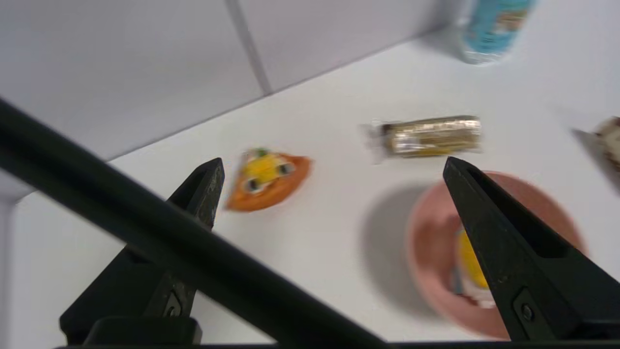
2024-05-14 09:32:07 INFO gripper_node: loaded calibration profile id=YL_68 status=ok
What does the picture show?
A black gripper is above a white surface holding a pink bowl with something yellow and white in it, an orange-and-yellow item, a gold packet and a blue container.
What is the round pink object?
It is a bowl.
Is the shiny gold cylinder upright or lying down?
Lying
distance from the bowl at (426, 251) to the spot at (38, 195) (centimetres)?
approximately 54.5cm
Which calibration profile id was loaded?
YL_68
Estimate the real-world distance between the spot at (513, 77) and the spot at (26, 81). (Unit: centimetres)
approximately 58.8cm
